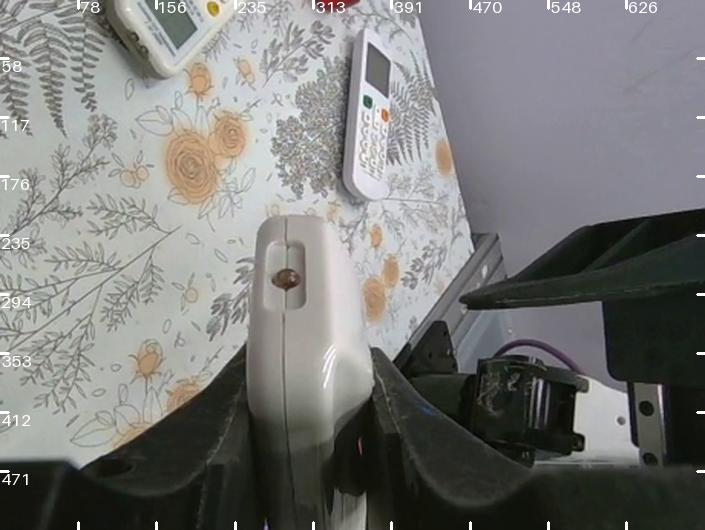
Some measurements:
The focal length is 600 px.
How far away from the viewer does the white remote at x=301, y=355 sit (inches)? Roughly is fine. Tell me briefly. That's 4 inches.
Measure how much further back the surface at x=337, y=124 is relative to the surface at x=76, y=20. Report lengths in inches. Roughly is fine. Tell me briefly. by 8 inches
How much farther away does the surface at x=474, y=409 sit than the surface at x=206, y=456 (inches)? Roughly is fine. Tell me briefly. Around 16 inches, I think.
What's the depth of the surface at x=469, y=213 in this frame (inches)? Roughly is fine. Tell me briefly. I'd estimate 30 inches.
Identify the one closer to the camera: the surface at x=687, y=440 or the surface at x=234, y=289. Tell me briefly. Looks like the surface at x=687, y=440.
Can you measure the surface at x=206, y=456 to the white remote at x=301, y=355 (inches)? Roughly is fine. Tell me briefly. My estimate is 1 inch.
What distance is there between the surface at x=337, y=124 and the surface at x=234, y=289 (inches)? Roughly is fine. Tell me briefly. My estimate is 7 inches.
